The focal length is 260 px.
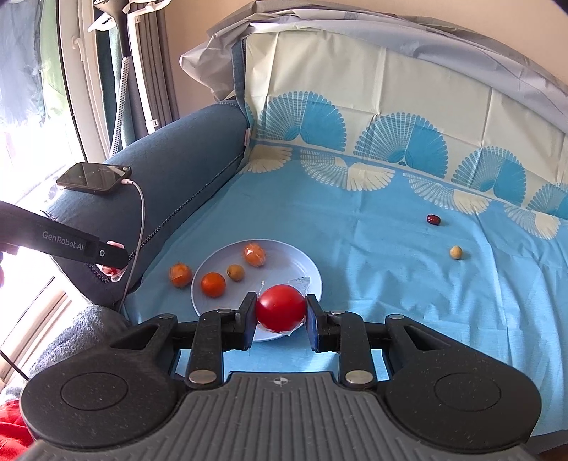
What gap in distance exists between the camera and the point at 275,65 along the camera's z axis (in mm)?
639

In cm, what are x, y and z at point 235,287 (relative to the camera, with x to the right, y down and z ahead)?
(-7.3, 7.8, 41.0)

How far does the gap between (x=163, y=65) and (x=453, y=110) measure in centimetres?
108.4

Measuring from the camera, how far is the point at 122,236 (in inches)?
14.93

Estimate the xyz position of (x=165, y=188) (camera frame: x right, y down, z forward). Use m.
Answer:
(-0.225, -0.094, 0.470)

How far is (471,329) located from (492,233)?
0.997 ft

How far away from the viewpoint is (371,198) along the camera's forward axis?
0.602 meters

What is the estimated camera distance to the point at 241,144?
0.725m

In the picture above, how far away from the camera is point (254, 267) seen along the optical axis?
17.34 inches

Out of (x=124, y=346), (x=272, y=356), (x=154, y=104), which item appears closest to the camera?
(x=124, y=346)

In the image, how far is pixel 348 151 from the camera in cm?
70.1

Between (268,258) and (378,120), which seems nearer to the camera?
(268,258)

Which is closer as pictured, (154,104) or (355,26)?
(355,26)

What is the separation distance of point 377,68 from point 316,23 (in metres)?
0.203

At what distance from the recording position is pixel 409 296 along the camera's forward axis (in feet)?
1.273

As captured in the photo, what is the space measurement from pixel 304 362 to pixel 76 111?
1.238m

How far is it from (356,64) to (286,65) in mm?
193

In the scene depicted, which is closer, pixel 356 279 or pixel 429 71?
pixel 356 279

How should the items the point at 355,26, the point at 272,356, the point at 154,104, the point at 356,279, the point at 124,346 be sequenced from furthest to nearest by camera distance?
1. the point at 154,104
2. the point at 355,26
3. the point at 356,279
4. the point at 272,356
5. the point at 124,346

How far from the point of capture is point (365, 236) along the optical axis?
0.507m

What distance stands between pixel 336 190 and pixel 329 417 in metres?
0.612

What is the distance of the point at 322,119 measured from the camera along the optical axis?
0.678 metres

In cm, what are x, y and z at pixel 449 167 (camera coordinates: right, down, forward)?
(46.7, -19.8, 61.9)
